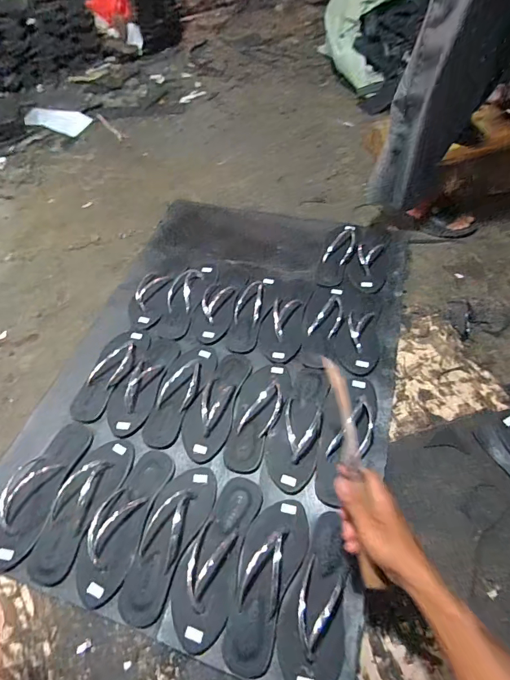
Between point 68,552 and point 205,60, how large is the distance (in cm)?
192.8

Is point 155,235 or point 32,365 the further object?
point 155,235

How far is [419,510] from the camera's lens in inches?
26.21

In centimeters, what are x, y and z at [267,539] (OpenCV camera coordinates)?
(2.0, 31.8, 61.7)

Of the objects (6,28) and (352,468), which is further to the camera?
(6,28)

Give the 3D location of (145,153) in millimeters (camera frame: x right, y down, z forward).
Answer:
(-398, -679, 1406)

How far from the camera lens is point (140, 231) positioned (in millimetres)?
1132

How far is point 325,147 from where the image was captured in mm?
1313

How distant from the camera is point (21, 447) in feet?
2.463

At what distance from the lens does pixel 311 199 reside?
1.190 metres

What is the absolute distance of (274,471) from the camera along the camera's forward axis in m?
0.694

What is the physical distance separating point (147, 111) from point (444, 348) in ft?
4.682

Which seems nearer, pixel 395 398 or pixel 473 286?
pixel 395 398

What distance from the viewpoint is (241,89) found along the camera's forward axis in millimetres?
1556

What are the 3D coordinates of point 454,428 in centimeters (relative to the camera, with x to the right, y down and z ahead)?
(37.6, 16.6, 72.8)

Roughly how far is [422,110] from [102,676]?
1107 mm

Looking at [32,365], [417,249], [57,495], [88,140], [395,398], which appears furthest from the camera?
[88,140]

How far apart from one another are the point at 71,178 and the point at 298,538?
1320mm

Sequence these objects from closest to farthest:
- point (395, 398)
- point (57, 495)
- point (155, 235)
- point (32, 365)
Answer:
point (57, 495), point (395, 398), point (32, 365), point (155, 235)

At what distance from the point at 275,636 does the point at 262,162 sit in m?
1.263

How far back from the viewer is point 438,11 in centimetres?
66.0

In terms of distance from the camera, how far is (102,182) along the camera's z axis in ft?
4.287

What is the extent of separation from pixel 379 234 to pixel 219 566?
34.07 inches
